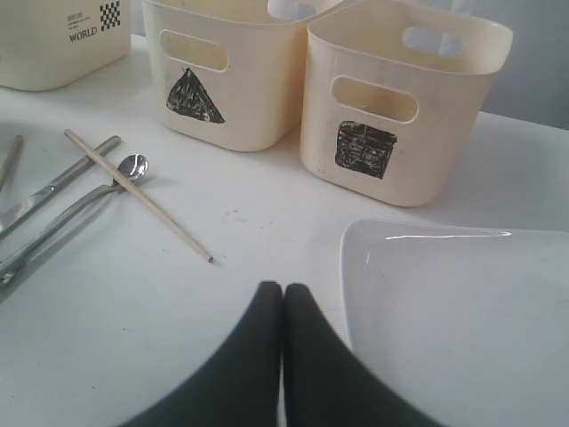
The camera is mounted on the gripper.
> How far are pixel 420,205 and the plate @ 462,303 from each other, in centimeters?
The distance is about 12.5 centimeters.
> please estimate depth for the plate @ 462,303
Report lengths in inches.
The plate @ 462,303 sits about 13.4 inches away.
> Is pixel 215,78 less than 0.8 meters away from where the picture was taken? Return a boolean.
True
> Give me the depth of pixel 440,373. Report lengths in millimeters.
It's 290 millimeters away.
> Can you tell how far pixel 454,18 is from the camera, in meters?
Roughly 0.509 meters from the viewpoint.
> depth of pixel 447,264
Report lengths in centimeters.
That's 37.4 centimeters.
